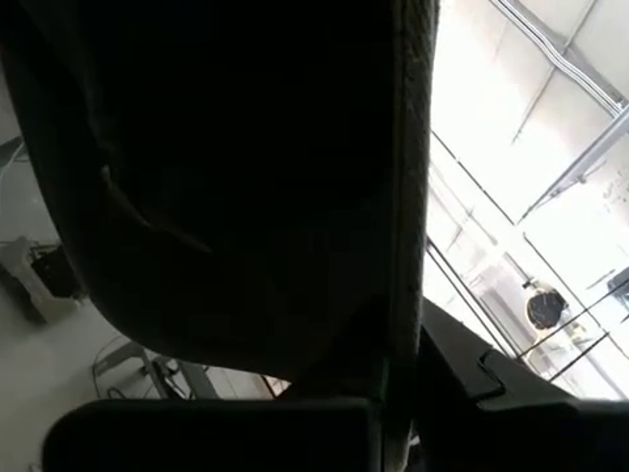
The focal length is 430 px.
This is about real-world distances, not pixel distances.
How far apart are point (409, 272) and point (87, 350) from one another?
10.172 feet

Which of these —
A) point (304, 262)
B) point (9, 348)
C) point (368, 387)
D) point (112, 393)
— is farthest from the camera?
point (112, 393)

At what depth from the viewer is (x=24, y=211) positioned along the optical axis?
9.876ft

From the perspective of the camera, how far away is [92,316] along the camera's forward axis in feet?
10.028

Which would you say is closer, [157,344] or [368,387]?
[368,387]

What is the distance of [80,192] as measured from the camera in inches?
6.56

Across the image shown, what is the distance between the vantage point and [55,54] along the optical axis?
0.156m

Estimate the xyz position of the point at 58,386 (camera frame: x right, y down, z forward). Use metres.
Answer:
(-1.328, 0.784, 2.300)

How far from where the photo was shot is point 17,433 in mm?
1881

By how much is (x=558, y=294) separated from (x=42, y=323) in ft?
11.386

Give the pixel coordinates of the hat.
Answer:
(220, 171)

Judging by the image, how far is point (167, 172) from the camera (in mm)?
164

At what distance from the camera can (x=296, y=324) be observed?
0.530 feet

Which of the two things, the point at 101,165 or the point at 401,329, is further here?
the point at 101,165

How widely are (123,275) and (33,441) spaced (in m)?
2.277

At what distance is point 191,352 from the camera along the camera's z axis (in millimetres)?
174

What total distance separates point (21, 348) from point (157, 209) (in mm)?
2557

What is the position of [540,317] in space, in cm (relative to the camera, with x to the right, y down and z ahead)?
(176.6, 64.0, 312.6)
